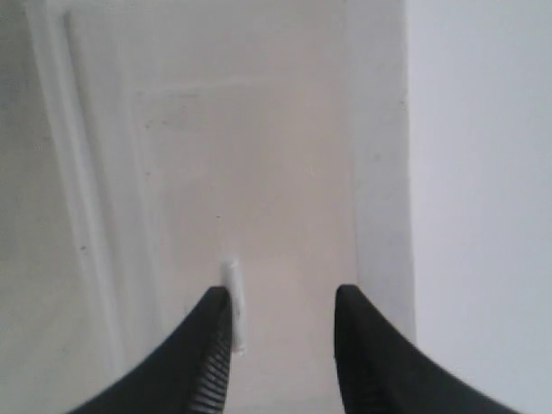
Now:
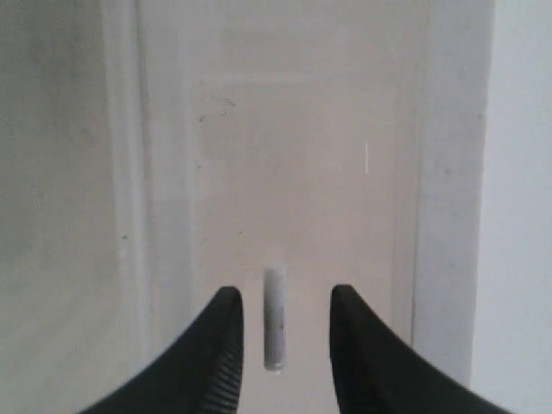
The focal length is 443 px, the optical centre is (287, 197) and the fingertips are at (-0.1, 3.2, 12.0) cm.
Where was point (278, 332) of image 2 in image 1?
[237, 318]
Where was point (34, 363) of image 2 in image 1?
[24, 368]
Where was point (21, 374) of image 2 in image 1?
[12, 379]
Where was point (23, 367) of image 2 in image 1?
[13, 372]
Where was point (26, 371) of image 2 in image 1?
[17, 375]
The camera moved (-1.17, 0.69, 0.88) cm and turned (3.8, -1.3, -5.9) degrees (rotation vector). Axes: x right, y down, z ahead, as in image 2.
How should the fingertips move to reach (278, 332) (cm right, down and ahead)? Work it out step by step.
Same point in image 1: (237, 318)
Lens distortion: small
With the camera's turn undone = (237, 318) rotated by (-3.8, 1.3, 5.9) degrees = (232, 344)
Shift in x = 232 − 278 = -46 px
Pixels from centre = 232 − 287 = -55 px
Depth = (focal length × move right − pixels from centre × move ahead) ÷ shift = (443 × (-1.17) − (-55) × 0.88) ÷ (-46) = (-518.31 − (-48.4)) ÷ (-46) = -469.91 ÷ (-46) = 10.2 cm
Right of the camera = (x − centre x) × depth ÷ focal length = (278 − 287) × 10.2 ÷ 443 = -0.2 cm
Down from the camera = (y − centre y) × depth ÷ focal length = (332 − 197) × 10.2 ÷ 443 = 3.1 cm
Offset = (right, down, depth) − fingertips = (-0.2, 3.1, 10.2) − (-0.1, 3.2, 12.0) = (-0.1, -0.1, -1.8) cm
Between the fingers? yes
